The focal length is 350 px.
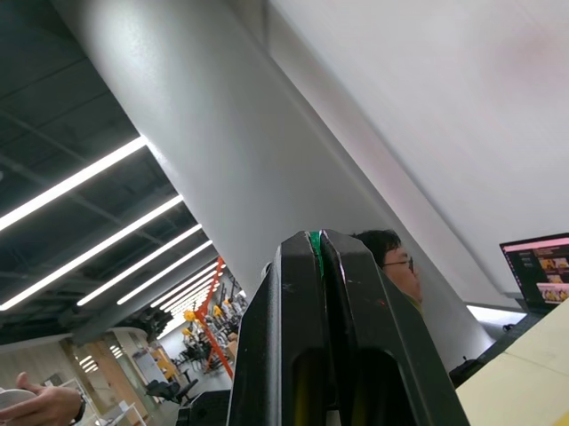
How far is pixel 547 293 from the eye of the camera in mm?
1012

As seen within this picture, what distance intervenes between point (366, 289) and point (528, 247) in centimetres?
124.1

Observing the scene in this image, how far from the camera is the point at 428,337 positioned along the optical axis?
6.2 centimetres

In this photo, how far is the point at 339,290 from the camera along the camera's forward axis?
0.071m

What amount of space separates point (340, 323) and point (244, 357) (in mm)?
19

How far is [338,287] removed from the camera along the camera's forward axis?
71 millimetres

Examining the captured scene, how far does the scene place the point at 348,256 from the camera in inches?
2.98

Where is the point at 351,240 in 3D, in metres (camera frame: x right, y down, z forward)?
(0.017, 0.007, 0.087)

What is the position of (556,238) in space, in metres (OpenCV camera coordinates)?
(0.777, 0.081, 0.981)

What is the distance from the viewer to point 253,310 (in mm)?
67

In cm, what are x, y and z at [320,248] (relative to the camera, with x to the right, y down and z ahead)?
(1.0, 1.0, 9.3)

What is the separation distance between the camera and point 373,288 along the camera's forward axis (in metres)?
0.068

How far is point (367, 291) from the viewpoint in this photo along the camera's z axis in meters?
0.067

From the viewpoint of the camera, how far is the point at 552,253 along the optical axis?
3.093 feet
